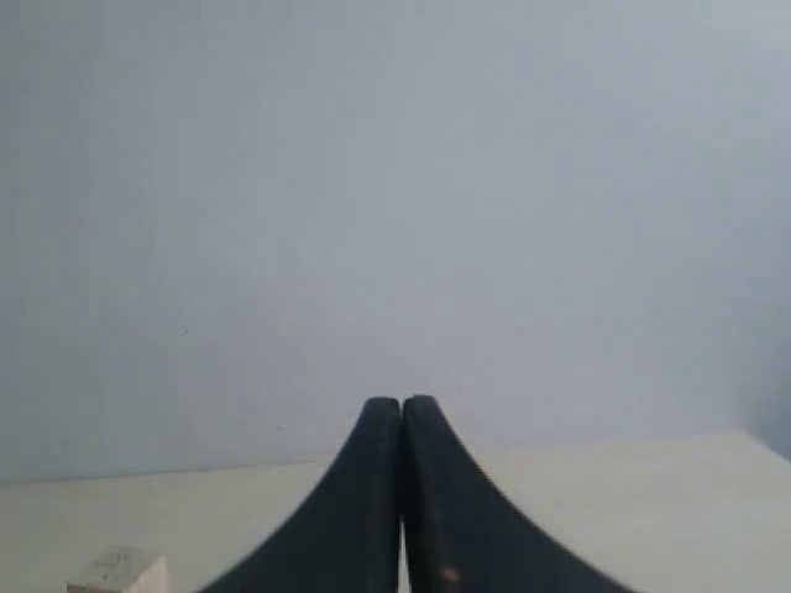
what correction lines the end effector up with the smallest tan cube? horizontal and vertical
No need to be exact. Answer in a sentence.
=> Adjust 200mm to the left and 295mm down.
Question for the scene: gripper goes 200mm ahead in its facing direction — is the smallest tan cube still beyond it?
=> yes
